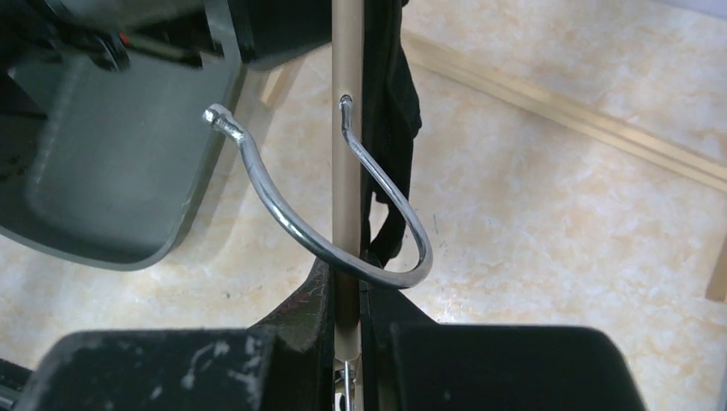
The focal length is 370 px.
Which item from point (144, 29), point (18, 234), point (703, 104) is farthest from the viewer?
point (703, 104)

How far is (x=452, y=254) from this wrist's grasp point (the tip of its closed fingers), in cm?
32.7

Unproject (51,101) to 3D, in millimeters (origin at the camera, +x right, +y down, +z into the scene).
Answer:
(-403, -138, 471)

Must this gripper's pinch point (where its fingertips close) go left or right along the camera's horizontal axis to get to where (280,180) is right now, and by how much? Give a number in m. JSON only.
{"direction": "left", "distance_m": 0.101}

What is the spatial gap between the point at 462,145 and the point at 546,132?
0.108m

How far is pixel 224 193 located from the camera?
0.471 meters

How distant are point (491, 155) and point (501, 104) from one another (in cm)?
6.7

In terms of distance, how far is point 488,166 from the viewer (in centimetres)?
46.4

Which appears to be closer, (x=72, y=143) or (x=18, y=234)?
(x=18, y=234)

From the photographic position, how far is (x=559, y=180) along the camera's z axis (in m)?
0.459

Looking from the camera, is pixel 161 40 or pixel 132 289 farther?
pixel 132 289

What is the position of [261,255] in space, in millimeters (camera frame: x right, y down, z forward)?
(-127, 59, 461)

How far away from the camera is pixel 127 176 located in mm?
473

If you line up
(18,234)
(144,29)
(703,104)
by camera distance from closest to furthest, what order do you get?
(144,29)
(18,234)
(703,104)

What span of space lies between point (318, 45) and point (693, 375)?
0.553 meters

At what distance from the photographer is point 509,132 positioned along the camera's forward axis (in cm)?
46.7

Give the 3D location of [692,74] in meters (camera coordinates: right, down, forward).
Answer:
(0.420, -0.170, 0.468)

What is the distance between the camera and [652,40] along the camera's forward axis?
474mm

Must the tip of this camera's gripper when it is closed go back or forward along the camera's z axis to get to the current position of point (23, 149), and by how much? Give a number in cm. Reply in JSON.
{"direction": "forward", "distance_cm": 7.4}

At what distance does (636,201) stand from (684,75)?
0.583 ft

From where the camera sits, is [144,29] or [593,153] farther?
[593,153]

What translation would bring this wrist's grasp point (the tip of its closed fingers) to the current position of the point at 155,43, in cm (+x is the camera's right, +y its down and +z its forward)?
(-8.4, -9.0, 0.6)

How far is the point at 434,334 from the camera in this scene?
34mm

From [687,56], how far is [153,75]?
27.37 inches

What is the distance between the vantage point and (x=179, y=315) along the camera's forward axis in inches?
17.98

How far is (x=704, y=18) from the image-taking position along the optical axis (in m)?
0.475

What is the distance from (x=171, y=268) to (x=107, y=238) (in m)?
0.088
